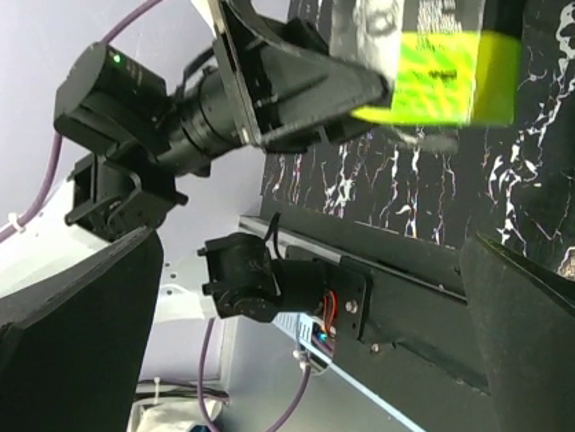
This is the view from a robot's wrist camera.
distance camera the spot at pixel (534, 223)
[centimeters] Approximately 40 centimeters
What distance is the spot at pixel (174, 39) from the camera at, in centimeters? Approximately 84 centimeters
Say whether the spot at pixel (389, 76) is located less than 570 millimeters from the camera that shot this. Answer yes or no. Yes
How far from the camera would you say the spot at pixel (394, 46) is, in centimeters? Approximately 29 centimeters
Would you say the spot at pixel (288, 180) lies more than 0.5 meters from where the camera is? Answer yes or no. Yes
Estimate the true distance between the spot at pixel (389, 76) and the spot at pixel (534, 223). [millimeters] Approximately 189 millimeters
